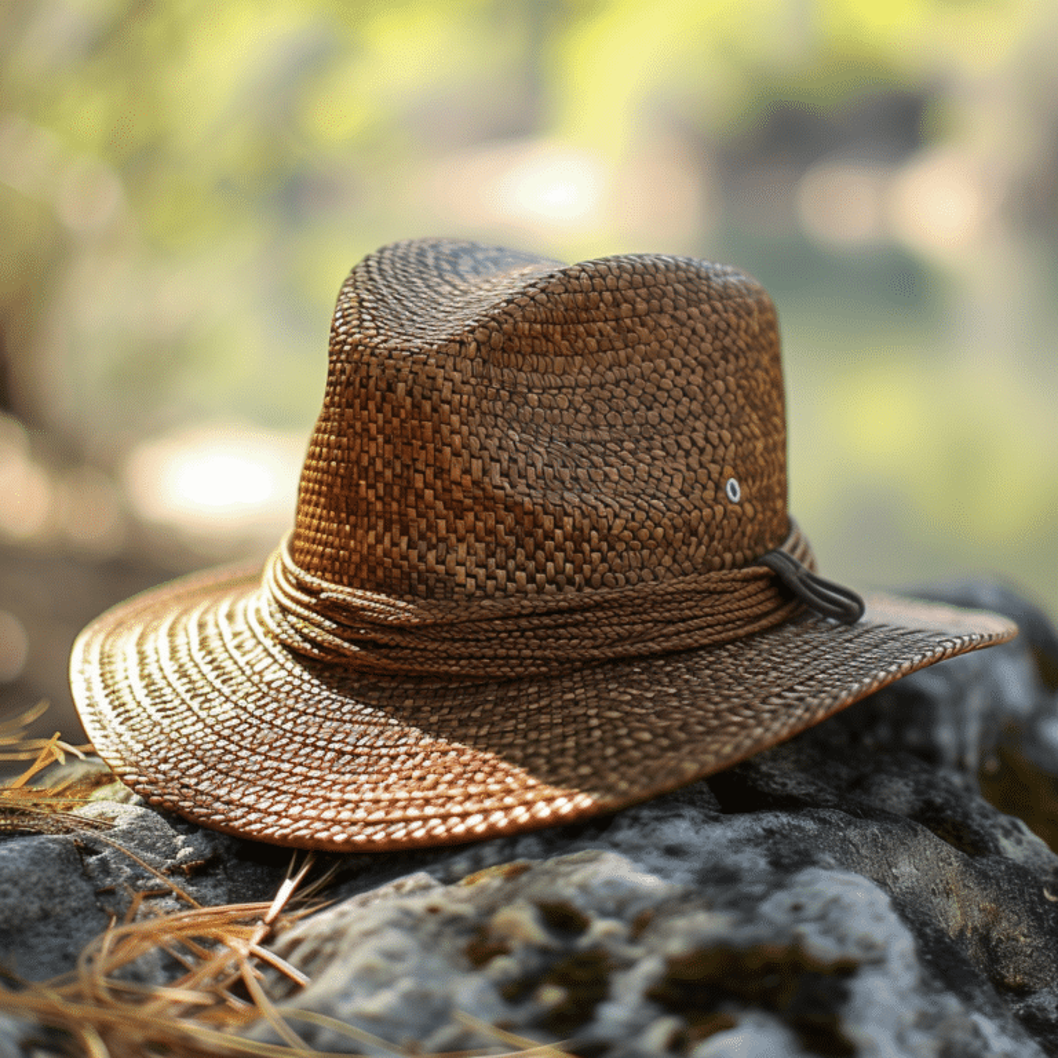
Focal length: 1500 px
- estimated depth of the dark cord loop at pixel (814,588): 22 inches
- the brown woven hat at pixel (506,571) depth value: 21 inches
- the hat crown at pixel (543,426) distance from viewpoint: 22 inches
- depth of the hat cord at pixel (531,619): 21 inches
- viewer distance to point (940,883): 21 inches
